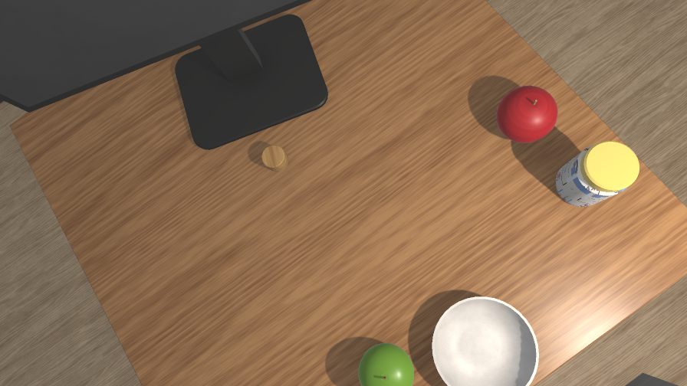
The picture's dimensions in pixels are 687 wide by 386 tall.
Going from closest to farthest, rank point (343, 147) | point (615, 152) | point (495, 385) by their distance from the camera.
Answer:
point (615, 152)
point (495, 385)
point (343, 147)

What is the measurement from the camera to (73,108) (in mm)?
719

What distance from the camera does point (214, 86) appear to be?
0.680 meters

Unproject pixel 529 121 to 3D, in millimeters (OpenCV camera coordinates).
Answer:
(233, -90, 546)

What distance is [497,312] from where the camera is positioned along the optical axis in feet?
1.803

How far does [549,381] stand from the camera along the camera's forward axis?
114.3 cm

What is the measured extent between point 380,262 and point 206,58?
42.1cm

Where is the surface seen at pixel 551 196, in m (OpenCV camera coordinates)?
(0.280, 0.005, 0.585)

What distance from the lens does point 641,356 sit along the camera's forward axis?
1126mm

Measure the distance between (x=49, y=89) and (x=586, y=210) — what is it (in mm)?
706

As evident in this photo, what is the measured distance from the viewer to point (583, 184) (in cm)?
50.7

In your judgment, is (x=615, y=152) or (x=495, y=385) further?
(x=495, y=385)

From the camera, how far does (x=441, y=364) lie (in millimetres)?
537

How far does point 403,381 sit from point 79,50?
535mm

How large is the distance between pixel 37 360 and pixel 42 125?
99.8 centimetres

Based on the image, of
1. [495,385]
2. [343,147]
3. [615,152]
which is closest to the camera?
[615,152]

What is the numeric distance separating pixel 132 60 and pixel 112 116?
0.202 meters

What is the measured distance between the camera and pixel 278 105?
658mm

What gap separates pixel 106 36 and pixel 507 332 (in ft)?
1.953

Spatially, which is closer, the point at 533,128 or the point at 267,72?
the point at 533,128

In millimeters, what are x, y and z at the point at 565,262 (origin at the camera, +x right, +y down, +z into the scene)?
(288, 90, 565)

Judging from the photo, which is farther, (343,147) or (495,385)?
(343,147)

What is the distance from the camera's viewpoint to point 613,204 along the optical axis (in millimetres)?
572
